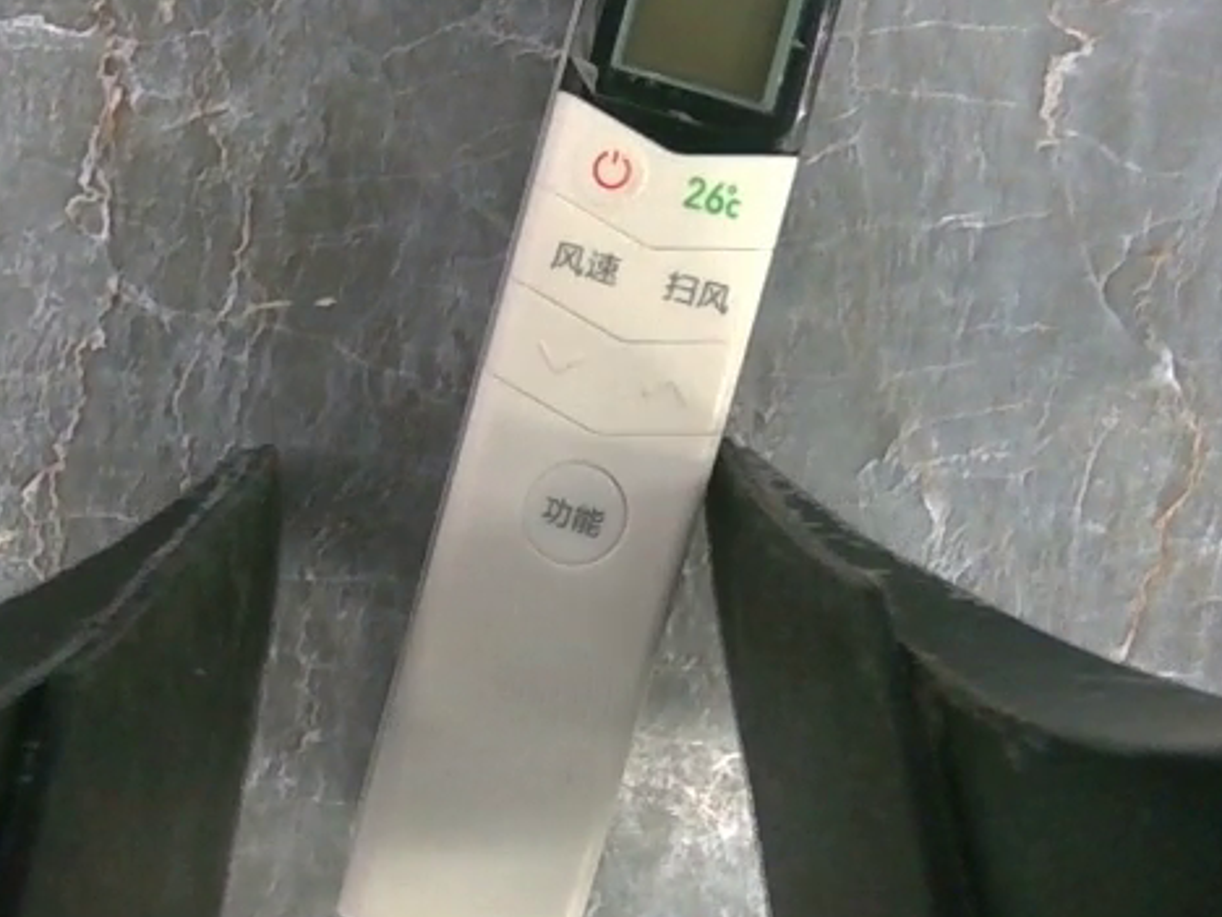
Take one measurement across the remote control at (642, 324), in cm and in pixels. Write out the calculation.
True size ≈ 2.8 cm
Endpoints: (505, 287), (741, 351)
Apparent size = √((741 − 505)² + (351 − 287)²) = 245 px
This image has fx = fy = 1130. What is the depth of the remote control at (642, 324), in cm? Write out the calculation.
Distance = focal length × true size ÷ apparent size = 1130 × 2.8 ÷ 245 = 12.9 cm
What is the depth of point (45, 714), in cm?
7.1
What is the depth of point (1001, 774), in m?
0.062
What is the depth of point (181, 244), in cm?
15.1
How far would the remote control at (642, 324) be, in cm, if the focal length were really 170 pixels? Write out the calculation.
Distance = focal length × true size ÷ apparent size = 170 × 2.8 ÷ 245 = 1.9 cm
